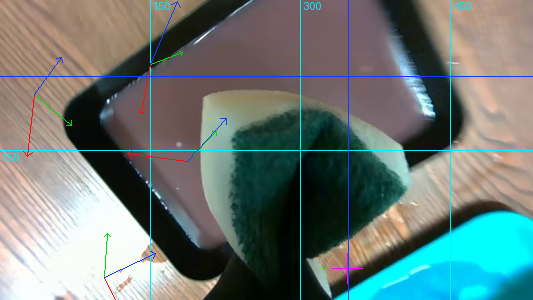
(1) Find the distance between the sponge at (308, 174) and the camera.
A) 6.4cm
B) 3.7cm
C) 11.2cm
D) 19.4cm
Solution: A
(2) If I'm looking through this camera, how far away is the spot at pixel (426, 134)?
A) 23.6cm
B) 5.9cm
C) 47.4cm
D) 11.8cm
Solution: A
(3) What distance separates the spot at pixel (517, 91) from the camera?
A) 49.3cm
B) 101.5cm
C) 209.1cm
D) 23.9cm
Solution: D
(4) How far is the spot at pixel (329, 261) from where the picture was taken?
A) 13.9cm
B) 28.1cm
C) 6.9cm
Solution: B
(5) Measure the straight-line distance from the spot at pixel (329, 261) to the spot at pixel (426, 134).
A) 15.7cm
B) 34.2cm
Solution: A
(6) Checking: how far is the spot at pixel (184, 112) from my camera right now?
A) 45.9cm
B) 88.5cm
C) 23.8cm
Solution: C
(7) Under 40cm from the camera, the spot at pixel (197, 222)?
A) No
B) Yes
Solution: B
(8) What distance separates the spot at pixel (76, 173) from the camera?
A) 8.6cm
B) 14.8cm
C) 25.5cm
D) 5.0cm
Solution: C
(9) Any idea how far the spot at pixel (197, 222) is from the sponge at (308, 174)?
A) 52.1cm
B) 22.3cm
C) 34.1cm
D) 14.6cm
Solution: B
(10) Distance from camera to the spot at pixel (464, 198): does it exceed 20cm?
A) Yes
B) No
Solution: A
